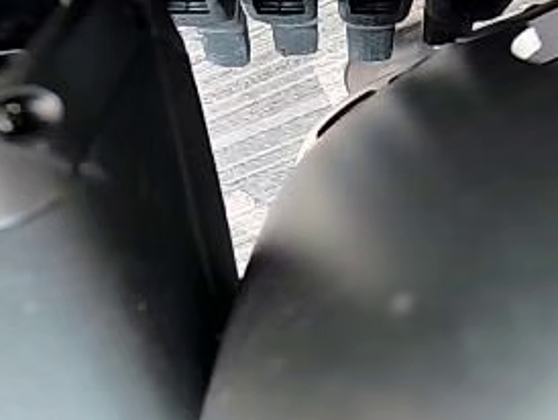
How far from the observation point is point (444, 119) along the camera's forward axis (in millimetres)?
80

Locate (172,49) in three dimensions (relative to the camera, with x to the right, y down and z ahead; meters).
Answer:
(-0.012, -0.018, 0.069)

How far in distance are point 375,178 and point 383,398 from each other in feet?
0.098

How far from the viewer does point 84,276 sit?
2.09 inches

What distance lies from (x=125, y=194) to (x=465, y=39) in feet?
0.290

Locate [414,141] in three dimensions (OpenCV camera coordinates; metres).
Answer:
(0.018, -0.009, 0.080)

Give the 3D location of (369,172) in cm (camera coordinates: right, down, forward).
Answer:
(1.2, -0.5, 7.8)

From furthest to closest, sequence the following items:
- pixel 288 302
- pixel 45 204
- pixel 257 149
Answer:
pixel 257 149, pixel 288 302, pixel 45 204

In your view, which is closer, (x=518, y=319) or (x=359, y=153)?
(x=518, y=319)

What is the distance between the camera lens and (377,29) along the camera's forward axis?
12.6 cm

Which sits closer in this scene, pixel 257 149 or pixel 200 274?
pixel 200 274

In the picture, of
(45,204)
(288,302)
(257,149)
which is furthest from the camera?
(257,149)

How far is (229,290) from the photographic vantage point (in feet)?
0.275

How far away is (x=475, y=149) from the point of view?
0.072 m

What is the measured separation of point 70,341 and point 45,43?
25 millimetres

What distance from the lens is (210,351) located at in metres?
0.073

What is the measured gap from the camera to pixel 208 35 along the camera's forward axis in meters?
0.126

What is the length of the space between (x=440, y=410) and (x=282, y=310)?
22 mm

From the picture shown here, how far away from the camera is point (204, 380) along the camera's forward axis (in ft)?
0.233

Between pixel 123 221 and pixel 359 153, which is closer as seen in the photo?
pixel 123 221

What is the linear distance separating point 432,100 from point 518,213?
1.12 inches

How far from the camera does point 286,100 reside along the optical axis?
0.657 metres
